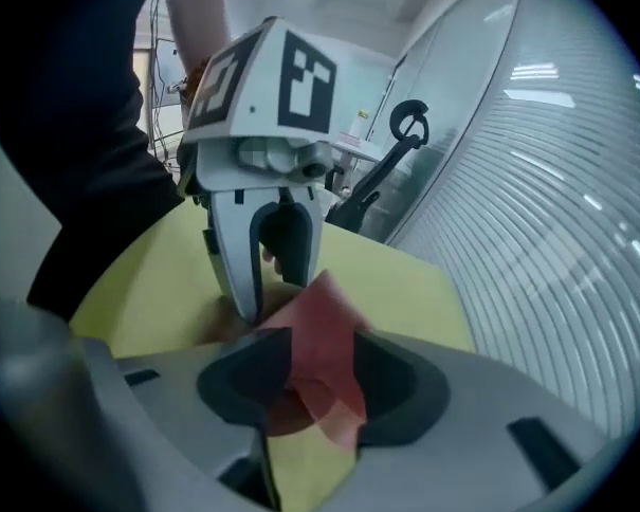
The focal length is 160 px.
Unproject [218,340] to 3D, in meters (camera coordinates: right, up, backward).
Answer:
(-0.103, -0.086, -0.137)

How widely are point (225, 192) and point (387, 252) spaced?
0.307 meters

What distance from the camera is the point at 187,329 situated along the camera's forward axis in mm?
133

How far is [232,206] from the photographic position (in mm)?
99

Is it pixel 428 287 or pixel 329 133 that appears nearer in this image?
pixel 329 133

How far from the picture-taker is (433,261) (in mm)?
436

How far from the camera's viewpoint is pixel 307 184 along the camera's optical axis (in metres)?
0.138

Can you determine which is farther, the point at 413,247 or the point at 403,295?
the point at 413,247

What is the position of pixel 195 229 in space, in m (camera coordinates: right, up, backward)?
(-0.196, 0.041, -0.212)

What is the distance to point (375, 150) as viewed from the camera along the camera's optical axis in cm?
112.2

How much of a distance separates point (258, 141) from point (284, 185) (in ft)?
0.128

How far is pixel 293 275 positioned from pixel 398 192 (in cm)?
82.6

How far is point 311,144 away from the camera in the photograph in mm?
105

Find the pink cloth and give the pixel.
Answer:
(325, 326)

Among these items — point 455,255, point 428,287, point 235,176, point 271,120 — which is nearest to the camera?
point 271,120

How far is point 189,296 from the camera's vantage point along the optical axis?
0.154 m

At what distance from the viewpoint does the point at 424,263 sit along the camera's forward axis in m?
0.337

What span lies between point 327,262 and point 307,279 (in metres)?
0.098
